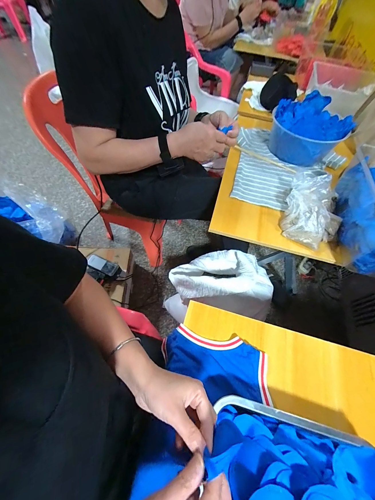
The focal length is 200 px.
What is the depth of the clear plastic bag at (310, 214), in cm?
50.0
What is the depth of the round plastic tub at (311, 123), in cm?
69.0
